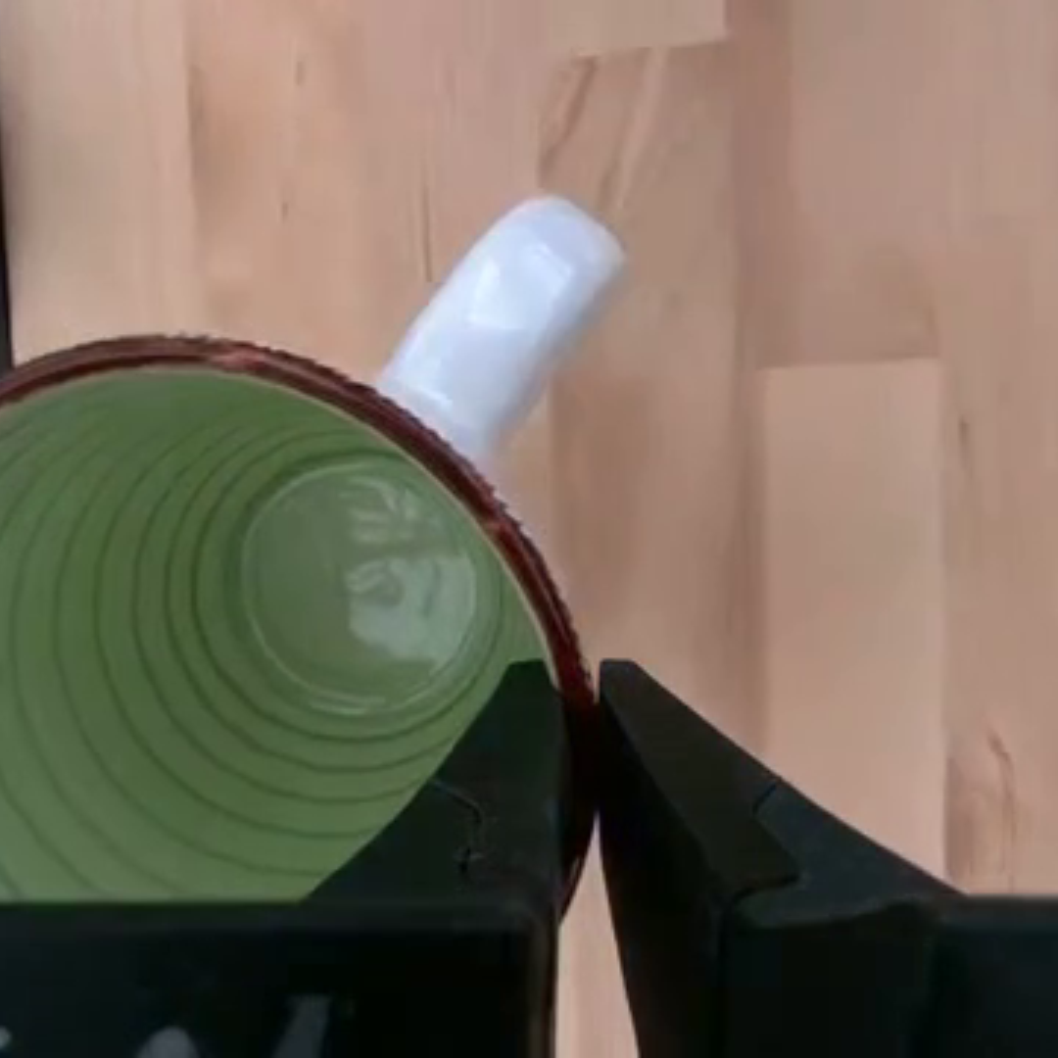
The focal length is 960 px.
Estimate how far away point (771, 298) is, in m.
0.230
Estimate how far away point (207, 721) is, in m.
0.144
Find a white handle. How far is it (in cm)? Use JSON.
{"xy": [501, 310], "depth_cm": 12.3}
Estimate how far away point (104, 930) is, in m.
0.034
